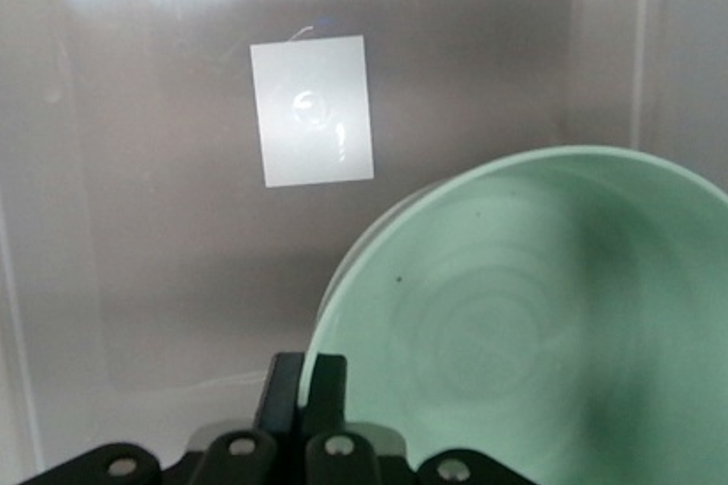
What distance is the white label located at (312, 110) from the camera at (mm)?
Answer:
Estimated at 221 mm.
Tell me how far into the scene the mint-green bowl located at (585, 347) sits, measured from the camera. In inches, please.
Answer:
8.1 in, roughly.
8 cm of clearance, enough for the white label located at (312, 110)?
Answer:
yes
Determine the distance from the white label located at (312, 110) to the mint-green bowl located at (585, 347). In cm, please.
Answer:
Around 11.1 cm.
